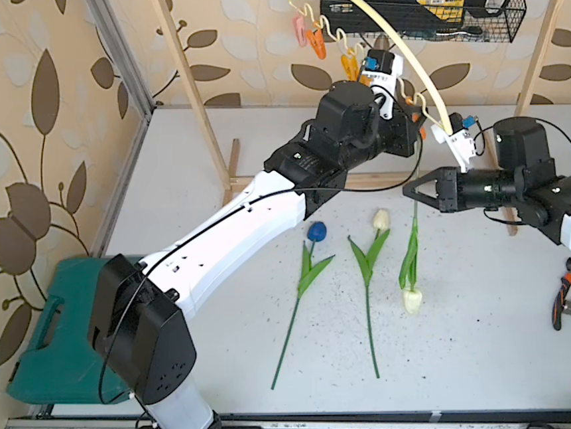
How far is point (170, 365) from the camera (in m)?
0.46
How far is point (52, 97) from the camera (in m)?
0.91
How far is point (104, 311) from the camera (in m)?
0.46
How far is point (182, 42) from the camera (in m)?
1.11
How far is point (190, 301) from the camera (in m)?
0.46
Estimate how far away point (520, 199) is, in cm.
63.5
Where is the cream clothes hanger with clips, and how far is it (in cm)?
(416, 97), 71.0 cm
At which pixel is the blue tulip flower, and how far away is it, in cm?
(317, 230), 97.9 cm
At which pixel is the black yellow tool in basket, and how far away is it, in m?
(453, 11), 0.847 m
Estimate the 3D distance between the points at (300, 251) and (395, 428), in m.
0.35
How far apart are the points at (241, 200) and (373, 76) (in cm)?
25.9
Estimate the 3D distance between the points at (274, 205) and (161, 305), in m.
0.15
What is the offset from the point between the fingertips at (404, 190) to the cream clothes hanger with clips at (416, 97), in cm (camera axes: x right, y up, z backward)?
0.9, 14.0, 7.2
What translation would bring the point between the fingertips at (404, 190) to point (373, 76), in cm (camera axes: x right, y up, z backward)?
-5.4, 16.4, 11.3
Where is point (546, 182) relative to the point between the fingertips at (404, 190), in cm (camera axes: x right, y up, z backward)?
17.6, 1.9, 12.6
